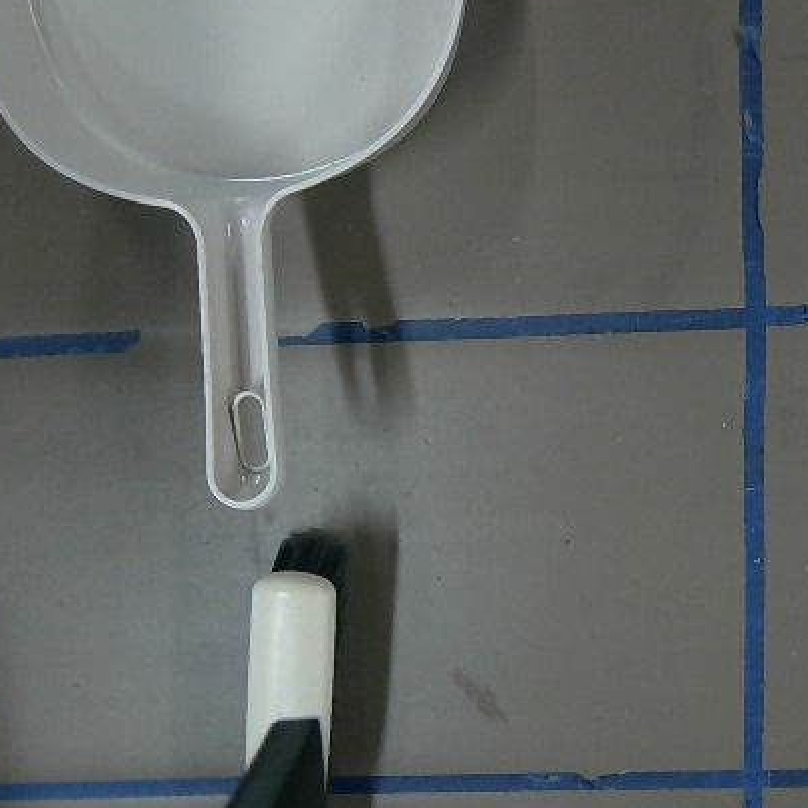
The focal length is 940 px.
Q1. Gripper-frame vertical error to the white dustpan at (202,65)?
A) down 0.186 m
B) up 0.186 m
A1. B

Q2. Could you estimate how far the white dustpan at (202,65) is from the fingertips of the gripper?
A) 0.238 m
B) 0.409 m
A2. B

